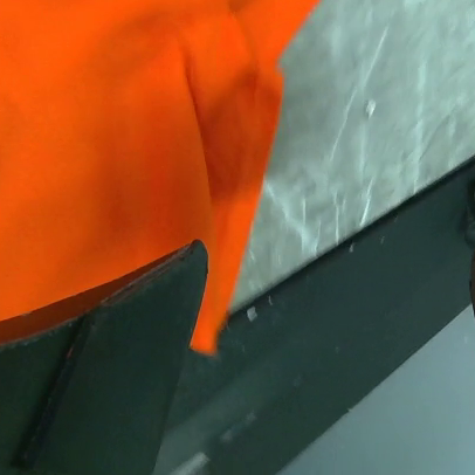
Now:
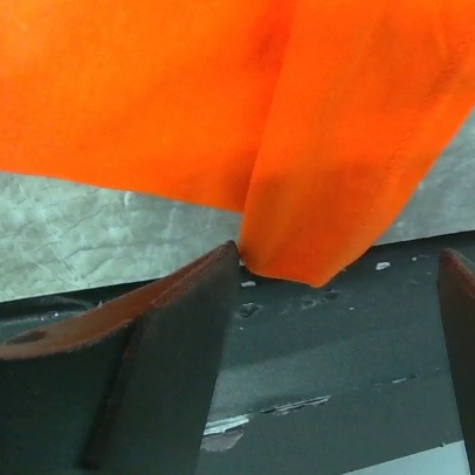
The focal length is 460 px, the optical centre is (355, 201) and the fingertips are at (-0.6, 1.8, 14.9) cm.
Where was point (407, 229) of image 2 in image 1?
[257, 285]
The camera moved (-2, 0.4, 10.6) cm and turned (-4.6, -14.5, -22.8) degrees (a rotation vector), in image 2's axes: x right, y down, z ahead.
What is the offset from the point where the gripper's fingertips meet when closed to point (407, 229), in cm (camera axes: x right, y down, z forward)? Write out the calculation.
Same point in image 1: (257, 285)
Lens distortion: small
Without the rotation = (257, 285) rotated by (4.6, 14.5, 22.8) degrees = (356, 226)
Parallax in x = 356 - 407 = -51 px
Pixels from centre = 356 - 355 = 1 px
Depth = (focal length * move right - pixels from centre * move ahead) / parallax = (460 * (-2) - 1 * 10.6) / (-51) = (-920 - 10.6) / (-51) = -930.6 / (-51) = 18.2 cm
Right of the camera = (x - centre x) * depth / focal length = (407 - 355) * 18.2 / 460 = 2.1 cm
Down from the camera = (y - centre y) * depth / focal length = (229 - 201) * 18.2 / 460 = 1.1 cm
From the fingertips = (right, down, depth) - fingertips = (2.1, 1.1, 18.2) - (-0.6, 1.8, 14.9) = (2.7, -0.7, 3.3) cm
Between the fingers? no
